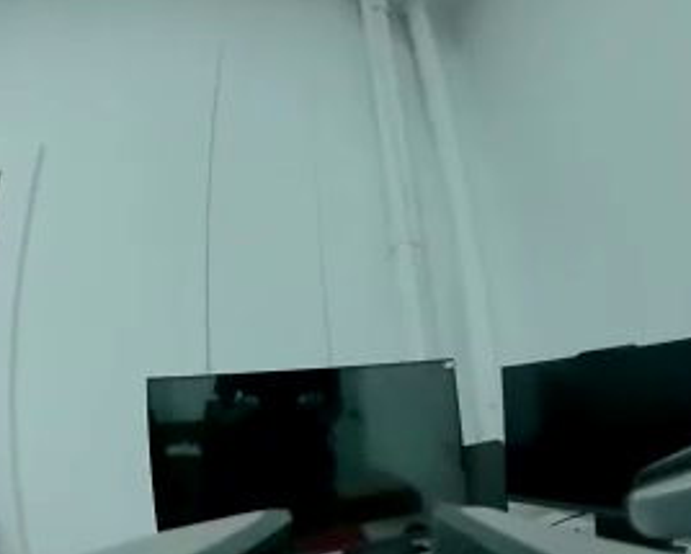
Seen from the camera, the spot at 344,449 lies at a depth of 69.7 centimeters.
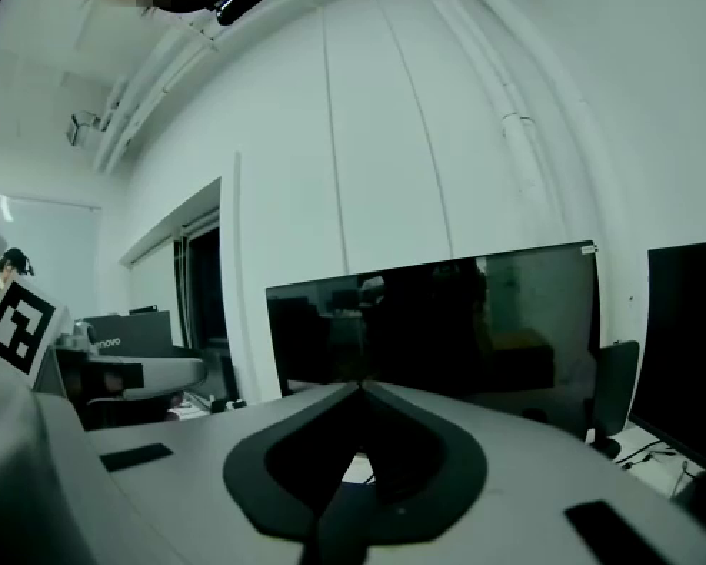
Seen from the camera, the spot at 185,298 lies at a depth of 137.9 centimeters.
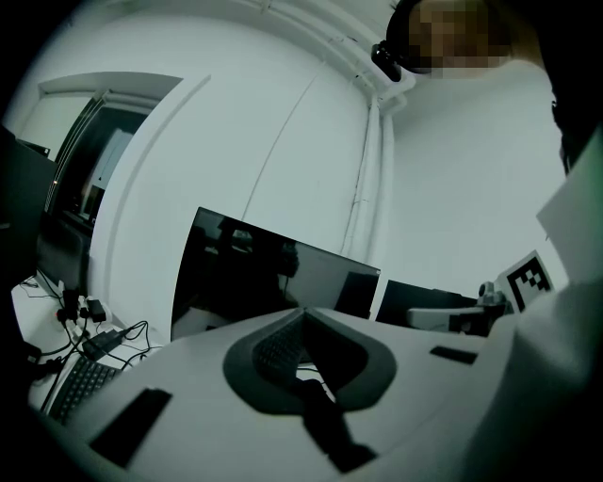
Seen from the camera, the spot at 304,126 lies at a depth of 62.5 centimeters.
